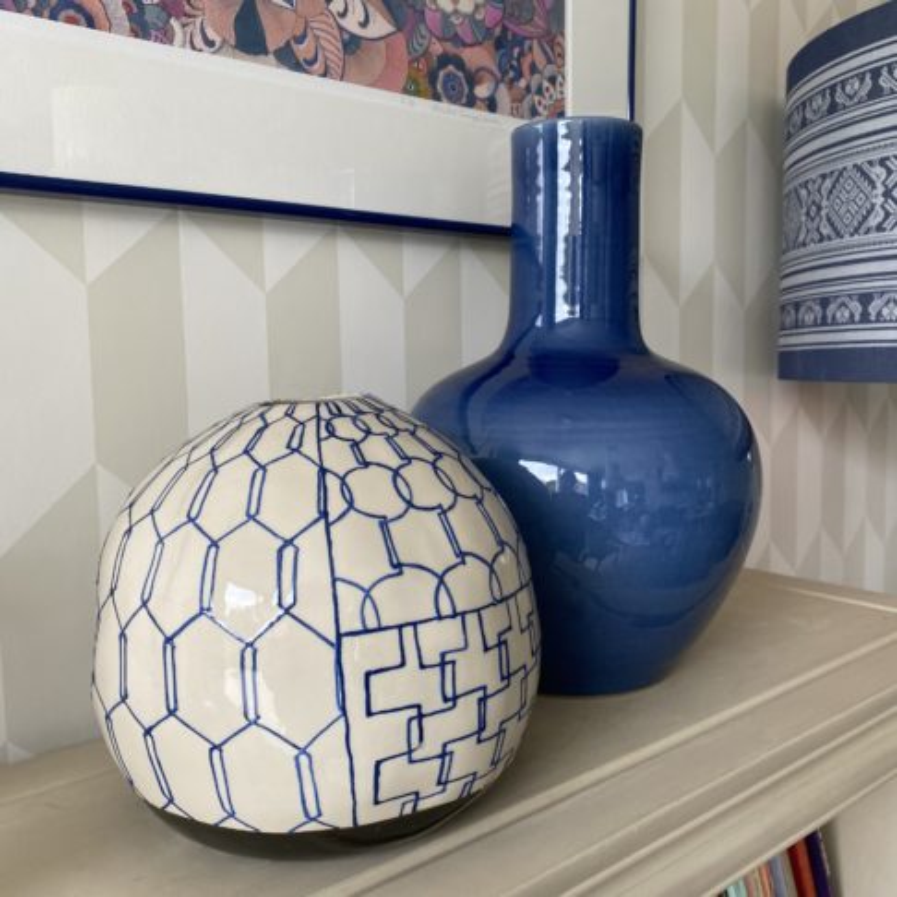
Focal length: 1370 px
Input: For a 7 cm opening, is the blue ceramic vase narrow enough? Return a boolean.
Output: false
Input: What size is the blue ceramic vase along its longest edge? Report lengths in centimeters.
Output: 31.0 cm
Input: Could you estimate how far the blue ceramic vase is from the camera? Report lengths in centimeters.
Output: 72.5 cm
